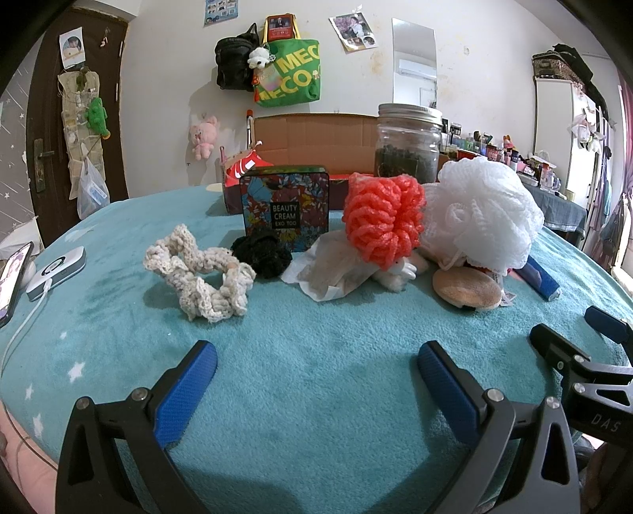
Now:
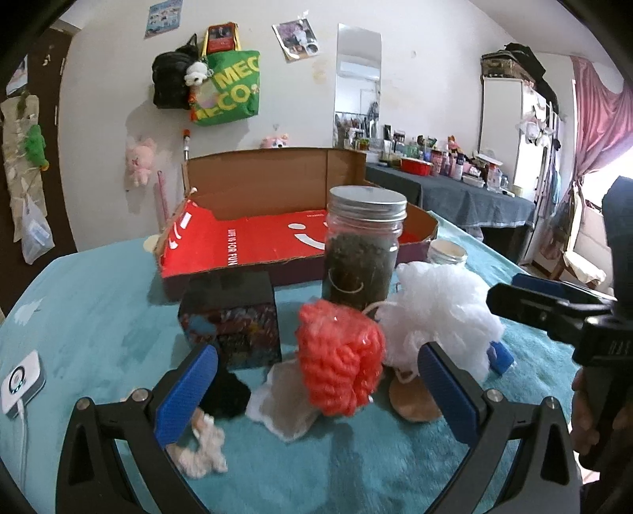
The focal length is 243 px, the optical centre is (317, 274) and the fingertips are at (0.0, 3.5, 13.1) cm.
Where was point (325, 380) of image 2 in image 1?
[367, 217]
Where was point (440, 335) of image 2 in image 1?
[478, 203]
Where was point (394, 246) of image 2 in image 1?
[434, 146]
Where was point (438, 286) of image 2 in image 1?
[473, 165]
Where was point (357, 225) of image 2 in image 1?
[403, 125]
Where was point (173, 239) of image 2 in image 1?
[237, 171]
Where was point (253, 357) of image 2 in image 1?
[300, 235]
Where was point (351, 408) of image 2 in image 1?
[391, 248]
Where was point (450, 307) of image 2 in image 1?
[484, 178]
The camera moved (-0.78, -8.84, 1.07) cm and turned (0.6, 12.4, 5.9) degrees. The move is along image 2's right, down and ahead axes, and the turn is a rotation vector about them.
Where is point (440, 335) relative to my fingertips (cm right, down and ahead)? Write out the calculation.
In image 1: (478, 203)
Lens distortion: too large to triangulate
Depth by eye ≈ 12.9 cm
Right of the camera ≈ 7.4 cm
Down from the camera ≈ 3.7 cm
From the fingertips = (right, down, depth) - fingertips = (7.4, 3.7, 12.9) - (0.0, 3.5, 13.1) = (7.4, 0.2, -0.2) cm
If I closed now, would that point be between the fingertips? no
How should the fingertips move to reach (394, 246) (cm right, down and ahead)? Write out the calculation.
In image 1: (434, 146)
Lens distortion: too large to triangulate
Depth by eye ≈ 16.8 cm
Right of the camera ≈ 5.6 cm
Down from the camera ≈ -2.1 cm
From the fingertips = (right, down, depth) - fingertips = (5.6, -2.1, 16.8) - (0.0, 3.5, 13.1) = (5.6, -5.6, 3.7) cm
If I closed now, would that point be between the fingertips? no
